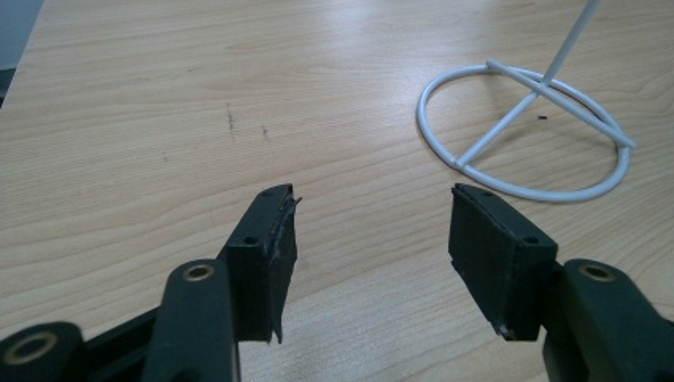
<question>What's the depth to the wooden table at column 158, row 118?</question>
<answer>~9.4 in</answer>
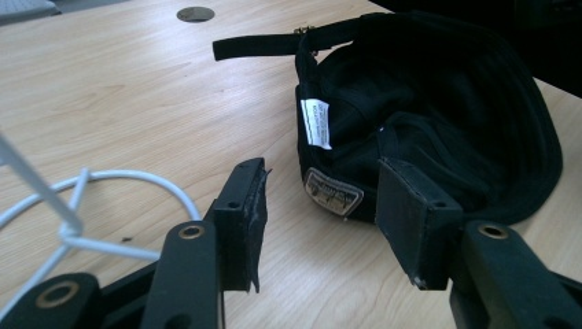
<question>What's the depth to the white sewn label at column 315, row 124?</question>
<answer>~6.7 in</answer>
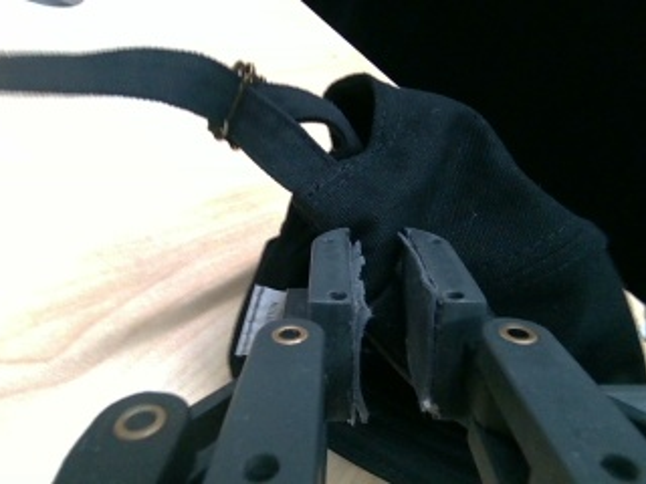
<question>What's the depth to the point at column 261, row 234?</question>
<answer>~9.2 in</answer>
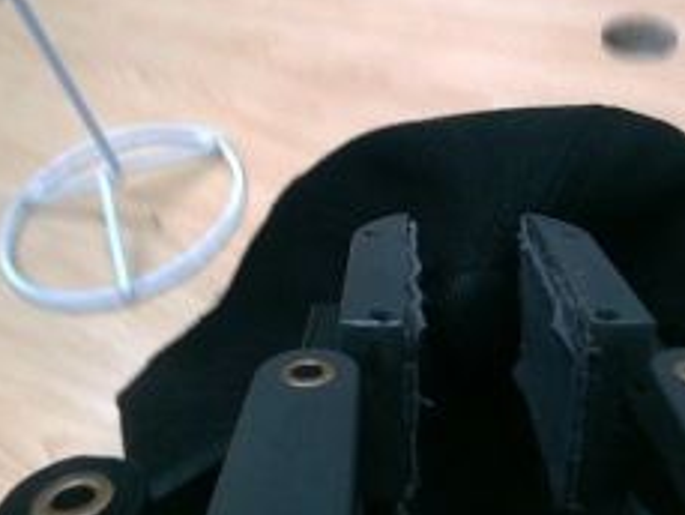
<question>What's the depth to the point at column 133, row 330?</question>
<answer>~12.6 in</answer>
